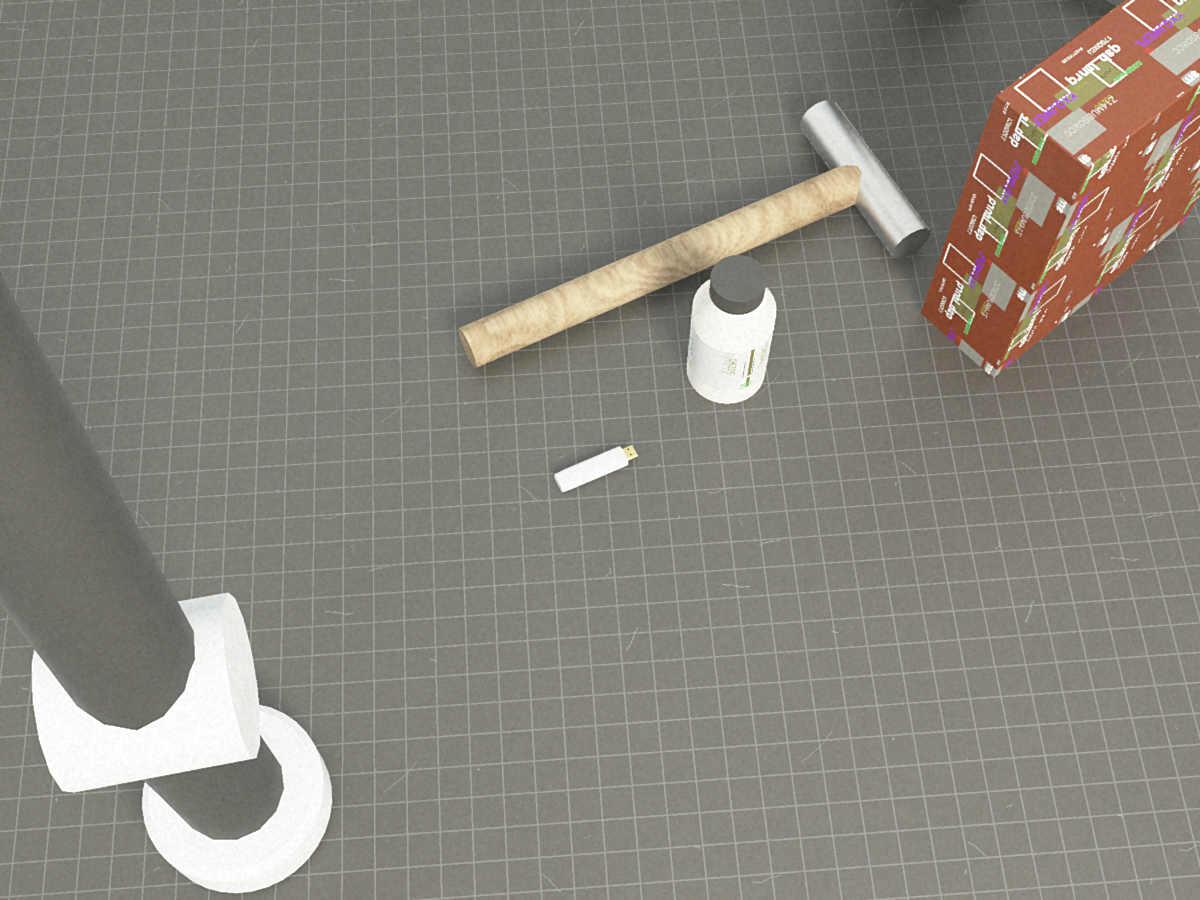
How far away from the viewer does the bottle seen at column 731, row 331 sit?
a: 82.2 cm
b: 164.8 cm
a
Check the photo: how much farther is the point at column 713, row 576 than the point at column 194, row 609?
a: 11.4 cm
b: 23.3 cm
b
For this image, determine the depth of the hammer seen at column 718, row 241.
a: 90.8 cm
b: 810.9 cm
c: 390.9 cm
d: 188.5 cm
a
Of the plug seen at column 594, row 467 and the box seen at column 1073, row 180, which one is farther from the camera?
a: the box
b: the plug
b
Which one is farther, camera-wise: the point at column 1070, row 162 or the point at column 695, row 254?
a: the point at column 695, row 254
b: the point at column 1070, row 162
a
